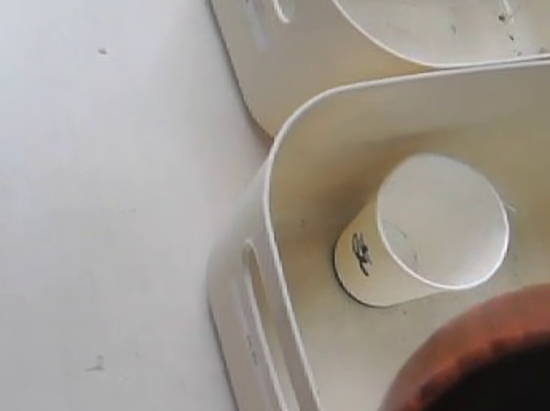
(1) Going by the picture, should the white paper cup be shifted left or right to make it more off-centre? Answer in JSON.
Solution: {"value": "right"}
(2) Is the pixel column number of the white paper cup lower than that of the image's centre column? Answer in JSON.
Solution: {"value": "no"}
